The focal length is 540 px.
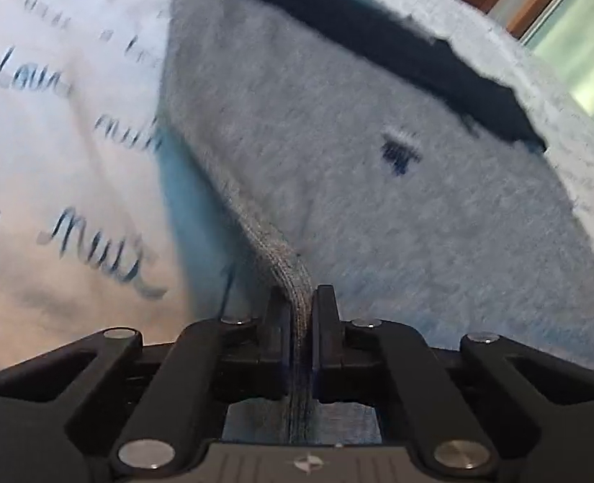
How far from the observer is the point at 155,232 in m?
0.188

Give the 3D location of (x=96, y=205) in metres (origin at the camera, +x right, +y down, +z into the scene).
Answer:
(-0.070, -0.011, 0.178)

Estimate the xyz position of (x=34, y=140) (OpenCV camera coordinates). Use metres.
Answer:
(-0.096, -0.034, 0.176)

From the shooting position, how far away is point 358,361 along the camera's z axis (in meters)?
0.100

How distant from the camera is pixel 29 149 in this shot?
173 millimetres

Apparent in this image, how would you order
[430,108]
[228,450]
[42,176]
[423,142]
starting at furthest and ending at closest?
1. [430,108]
2. [423,142]
3. [42,176]
4. [228,450]

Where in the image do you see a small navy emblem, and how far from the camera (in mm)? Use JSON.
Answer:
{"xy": [399, 152], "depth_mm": 345}

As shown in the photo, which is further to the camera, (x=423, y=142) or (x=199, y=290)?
(x=423, y=142)

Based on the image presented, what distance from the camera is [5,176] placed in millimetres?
161

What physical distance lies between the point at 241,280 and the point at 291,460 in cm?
13.1

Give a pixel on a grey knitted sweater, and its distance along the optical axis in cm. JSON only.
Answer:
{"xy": [370, 185], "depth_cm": 29.1}

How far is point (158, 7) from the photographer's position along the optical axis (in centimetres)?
30.0

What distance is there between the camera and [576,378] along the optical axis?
0.081 m

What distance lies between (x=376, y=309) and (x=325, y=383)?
0.122 metres

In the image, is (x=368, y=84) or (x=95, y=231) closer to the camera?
(x=95, y=231)

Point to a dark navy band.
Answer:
(348, 20)

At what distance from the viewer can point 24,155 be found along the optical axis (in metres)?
0.170

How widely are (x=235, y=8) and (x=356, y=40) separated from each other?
12.9cm

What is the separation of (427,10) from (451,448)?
0.786 metres

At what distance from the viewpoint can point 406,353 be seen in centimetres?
9.3
